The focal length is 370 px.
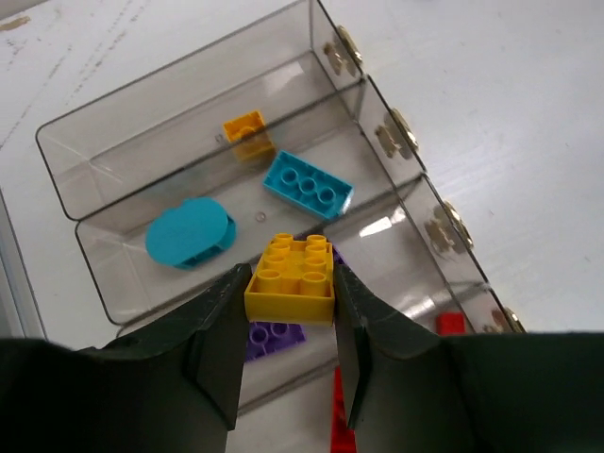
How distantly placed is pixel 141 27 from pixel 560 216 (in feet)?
1.318

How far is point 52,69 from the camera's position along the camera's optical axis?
0.336 meters

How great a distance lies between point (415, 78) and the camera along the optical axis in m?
0.320

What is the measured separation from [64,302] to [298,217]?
0.205 metres

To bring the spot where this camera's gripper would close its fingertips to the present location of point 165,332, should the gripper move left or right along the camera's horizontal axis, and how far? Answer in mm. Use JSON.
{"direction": "left", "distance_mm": 24}

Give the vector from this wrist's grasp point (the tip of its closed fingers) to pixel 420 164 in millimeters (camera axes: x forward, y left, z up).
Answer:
(90, -81, 60)

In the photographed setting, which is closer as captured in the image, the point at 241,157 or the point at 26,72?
the point at 241,157

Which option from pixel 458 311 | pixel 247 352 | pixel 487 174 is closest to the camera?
pixel 247 352

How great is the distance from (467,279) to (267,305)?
0.173 m

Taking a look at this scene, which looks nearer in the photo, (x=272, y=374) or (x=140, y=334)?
(x=140, y=334)

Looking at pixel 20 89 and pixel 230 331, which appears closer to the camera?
pixel 230 331

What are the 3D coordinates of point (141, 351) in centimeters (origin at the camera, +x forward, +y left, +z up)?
(6.5, 2.9, -2.1)

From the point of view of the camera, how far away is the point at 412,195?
27.2 centimetres

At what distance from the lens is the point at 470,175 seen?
30.3 centimetres

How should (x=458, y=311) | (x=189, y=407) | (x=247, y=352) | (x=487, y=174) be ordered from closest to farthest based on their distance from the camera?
(x=189, y=407) → (x=247, y=352) → (x=458, y=311) → (x=487, y=174)

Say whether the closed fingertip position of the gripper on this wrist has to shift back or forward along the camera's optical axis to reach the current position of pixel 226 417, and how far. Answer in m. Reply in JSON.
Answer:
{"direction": "back", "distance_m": 0.049}

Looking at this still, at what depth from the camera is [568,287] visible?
285 millimetres

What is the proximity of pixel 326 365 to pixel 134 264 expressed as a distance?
175mm

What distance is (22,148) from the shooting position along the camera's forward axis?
324 millimetres

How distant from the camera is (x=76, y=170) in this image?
1.040ft

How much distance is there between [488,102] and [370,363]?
0.319 m

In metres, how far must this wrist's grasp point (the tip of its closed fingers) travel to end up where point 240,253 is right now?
0.158

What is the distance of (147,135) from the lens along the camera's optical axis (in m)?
0.321

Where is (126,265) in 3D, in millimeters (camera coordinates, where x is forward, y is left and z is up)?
(303, 146, -28)

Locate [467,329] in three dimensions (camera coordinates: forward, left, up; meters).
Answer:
(0.280, -0.124, -0.075)

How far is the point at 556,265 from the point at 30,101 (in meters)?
0.472

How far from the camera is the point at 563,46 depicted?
1.046 feet
